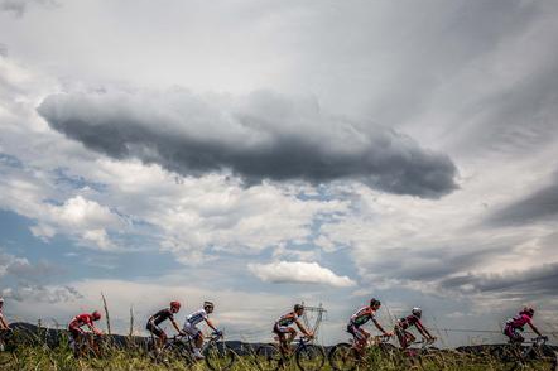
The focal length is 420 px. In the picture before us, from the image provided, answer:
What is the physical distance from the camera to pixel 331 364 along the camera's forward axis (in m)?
14.5

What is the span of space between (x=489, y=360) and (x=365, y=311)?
6.44 meters

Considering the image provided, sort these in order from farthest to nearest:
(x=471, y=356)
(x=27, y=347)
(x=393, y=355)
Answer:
(x=471, y=356), (x=393, y=355), (x=27, y=347)

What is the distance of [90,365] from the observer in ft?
22.0

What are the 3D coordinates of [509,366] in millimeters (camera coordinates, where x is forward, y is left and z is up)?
(9921, -4975, -3962)

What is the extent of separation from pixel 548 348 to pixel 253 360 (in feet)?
32.5

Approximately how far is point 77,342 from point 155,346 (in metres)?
1.23

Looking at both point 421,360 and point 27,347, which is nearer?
point 27,347

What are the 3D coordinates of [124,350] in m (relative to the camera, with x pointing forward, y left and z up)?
(6.94, 2.59, -2.74)

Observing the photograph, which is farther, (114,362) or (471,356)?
(471,356)

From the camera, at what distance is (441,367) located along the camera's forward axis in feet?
29.0

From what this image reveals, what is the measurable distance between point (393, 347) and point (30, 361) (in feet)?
19.4

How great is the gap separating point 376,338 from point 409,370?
0.75m

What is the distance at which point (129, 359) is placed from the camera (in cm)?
680

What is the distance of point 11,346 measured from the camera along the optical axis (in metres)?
6.16

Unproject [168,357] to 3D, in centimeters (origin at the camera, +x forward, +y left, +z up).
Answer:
(703, 187, -287)

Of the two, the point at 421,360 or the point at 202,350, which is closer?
the point at 421,360

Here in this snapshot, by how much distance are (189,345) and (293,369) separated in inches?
167

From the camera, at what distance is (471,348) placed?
978 cm

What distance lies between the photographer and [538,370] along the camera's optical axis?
902 centimetres

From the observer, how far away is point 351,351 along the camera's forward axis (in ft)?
46.8

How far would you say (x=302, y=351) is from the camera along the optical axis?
1506 cm

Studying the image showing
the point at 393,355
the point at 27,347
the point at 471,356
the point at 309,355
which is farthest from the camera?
the point at 309,355
